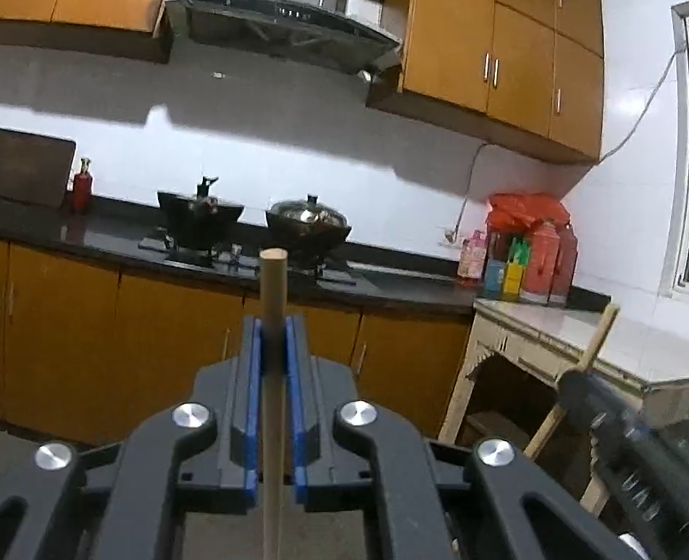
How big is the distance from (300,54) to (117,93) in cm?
78.9

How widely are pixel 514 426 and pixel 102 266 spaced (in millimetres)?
1388

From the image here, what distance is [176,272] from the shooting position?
1.231 metres

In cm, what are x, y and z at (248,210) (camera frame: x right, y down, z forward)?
(-39.8, -28.7, 179.8)

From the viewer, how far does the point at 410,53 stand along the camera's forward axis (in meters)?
1.499

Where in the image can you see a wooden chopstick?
(273, 400)

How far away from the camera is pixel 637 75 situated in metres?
1.586

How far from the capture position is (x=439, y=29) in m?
1.508

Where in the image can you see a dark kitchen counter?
(101, 226)

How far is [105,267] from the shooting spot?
3.833 feet

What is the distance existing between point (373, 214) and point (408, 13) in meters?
0.876

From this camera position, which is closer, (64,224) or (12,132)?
(64,224)

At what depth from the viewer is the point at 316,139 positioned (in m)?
1.825

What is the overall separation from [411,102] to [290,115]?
1.678 ft

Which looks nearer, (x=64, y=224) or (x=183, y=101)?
(x=64, y=224)

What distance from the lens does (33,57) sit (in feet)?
4.583

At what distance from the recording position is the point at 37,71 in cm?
141.8

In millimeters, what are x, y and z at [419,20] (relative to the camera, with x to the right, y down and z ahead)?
(321, -971, 1482)

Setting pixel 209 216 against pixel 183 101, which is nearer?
pixel 209 216
